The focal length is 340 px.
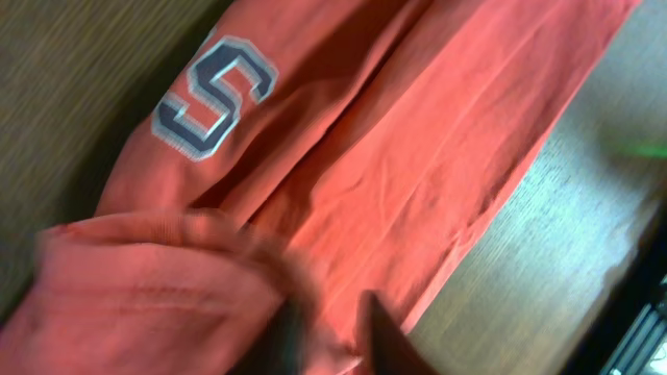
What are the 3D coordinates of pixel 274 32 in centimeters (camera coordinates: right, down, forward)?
(-2.5, -6.5, 14.1)

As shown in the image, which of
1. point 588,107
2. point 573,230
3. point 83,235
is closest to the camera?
point 83,235

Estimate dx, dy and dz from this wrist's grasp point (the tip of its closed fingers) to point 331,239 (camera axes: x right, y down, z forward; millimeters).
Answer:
(0, -9, 70)

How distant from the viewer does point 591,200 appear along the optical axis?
0.826 ft

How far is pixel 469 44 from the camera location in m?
0.172

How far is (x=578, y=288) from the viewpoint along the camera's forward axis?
0.268m

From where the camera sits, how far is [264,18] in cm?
13.9

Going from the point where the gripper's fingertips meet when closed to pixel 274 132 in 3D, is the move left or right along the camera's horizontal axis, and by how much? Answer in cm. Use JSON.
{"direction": "left", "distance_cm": 2.4}

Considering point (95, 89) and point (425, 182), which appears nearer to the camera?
point (95, 89)

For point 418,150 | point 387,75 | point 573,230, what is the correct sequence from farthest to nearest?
1. point 573,230
2. point 418,150
3. point 387,75

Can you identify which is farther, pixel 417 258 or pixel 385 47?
pixel 417 258

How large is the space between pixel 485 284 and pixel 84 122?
239mm

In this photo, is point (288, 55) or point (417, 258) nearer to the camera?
point (288, 55)

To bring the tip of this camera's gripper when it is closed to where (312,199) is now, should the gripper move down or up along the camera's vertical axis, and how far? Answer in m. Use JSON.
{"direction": "up", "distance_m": 0.029}

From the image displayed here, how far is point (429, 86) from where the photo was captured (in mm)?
167

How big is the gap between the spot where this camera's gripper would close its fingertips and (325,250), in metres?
0.069

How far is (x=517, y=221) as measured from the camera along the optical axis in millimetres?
227

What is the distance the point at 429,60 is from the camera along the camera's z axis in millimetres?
160

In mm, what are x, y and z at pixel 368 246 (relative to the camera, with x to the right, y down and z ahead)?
(18, 30, 177)

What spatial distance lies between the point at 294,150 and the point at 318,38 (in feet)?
0.171

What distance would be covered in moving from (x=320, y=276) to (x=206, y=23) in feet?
0.404

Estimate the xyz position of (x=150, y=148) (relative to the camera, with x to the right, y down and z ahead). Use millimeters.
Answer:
(-66, -14, 122)

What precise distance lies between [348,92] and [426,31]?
0.051 meters

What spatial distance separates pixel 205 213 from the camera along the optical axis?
0.459 feet

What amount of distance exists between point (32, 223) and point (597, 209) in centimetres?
34.3

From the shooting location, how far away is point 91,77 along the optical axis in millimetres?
127

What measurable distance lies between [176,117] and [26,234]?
0.076 meters
